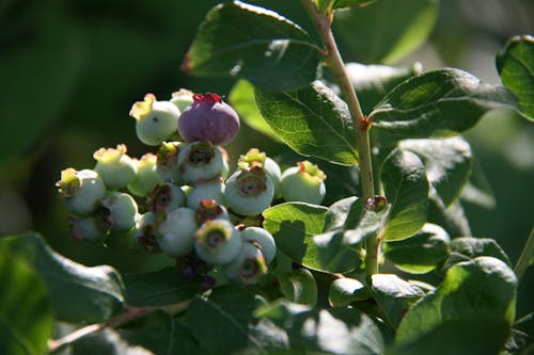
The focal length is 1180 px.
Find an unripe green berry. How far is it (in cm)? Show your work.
Pixel: (155, 119)
Endpoints: (144, 96), (165, 140)
Span in pixels = √((165 − 144)² + (140 − 96)²) = 49 px
True span ≈ 1.1 cm
Distance = focal length × true span ÷ span in pixels = 1180 × 1.1 ÷ 49 = 26.5 cm
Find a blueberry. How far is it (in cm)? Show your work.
Pixel: (208, 120)
Endpoints: (178, 119), (238, 122)
Span in pixels = √((238 − 178)² + (122 − 119)²) = 60 px
True span ≈ 1.3 cm
Distance = focal length × true span ÷ span in pixels = 1180 × 1.3 ÷ 60 = 25.6 cm
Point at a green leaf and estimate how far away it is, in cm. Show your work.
Pixel: (438, 105)
Endpoints: (370, 116), (507, 92)
Span in pixels = √((507 − 370)² + (116 − 92)²) = 139 px
True span ≈ 2.9 cm
Distance = focal length × true span ÷ span in pixels = 1180 × 2.9 ÷ 139 = 24.6 cm
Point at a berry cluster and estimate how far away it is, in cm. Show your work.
Pixel: (187, 190)
Endpoints: (61, 173), (319, 203)
Span in pixels = √((319 − 61)² + (203 − 173)²) = 260 px
True span ≈ 5.6 cm
Distance = focal length × true span ÷ span in pixels = 1180 × 5.6 ÷ 260 = 25.4 cm
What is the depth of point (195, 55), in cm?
22.6
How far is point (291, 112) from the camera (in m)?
0.26
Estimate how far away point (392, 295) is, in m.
0.25
